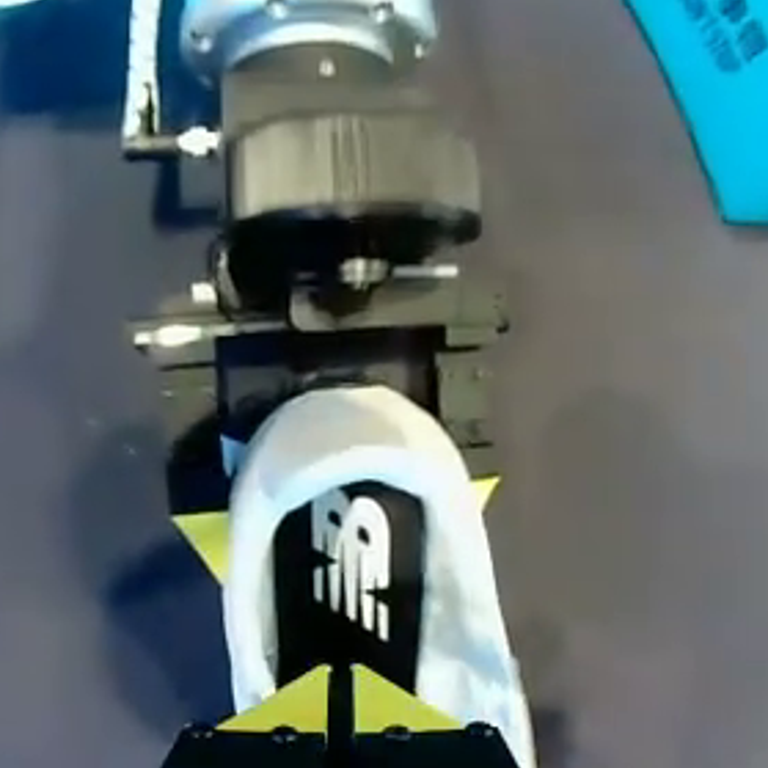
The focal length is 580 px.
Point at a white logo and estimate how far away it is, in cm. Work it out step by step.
Location: (350, 529)
Endpoints: (350, 502), (350, 620)
Apparent size = 620 − 502 = 118 px
True size ≈ 4.6 cm
Distance from the camera = focal length × true size ÷ apparent size = 580 × 4.6 ÷ 118 = 22.6 cm
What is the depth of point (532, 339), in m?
0.262
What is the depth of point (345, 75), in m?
0.149
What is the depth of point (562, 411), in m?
0.265
